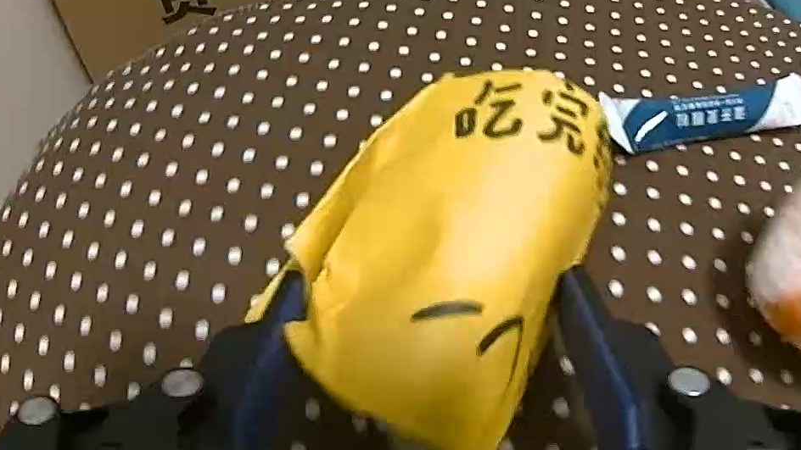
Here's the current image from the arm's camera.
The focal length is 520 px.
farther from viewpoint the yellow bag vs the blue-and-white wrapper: the blue-and-white wrapper
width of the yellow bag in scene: 5cm
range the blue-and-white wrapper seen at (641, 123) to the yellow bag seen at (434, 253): 10cm
